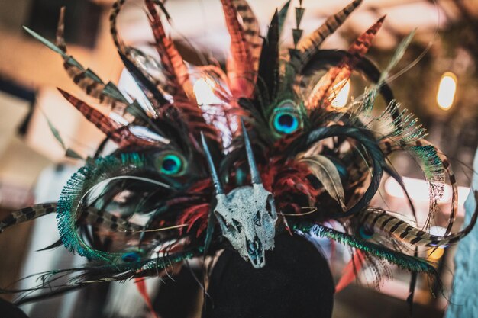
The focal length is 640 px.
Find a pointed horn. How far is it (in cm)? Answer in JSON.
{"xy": [250, 156], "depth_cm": 81.9}
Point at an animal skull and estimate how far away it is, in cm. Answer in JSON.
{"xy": [246, 211], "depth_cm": 79.8}
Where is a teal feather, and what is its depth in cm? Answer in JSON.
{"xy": [368, 248], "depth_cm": 79.0}
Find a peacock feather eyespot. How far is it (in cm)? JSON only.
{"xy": [285, 119], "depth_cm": 88.0}
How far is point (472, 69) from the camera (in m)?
2.513
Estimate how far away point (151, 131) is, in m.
0.925
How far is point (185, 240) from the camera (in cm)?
91.3
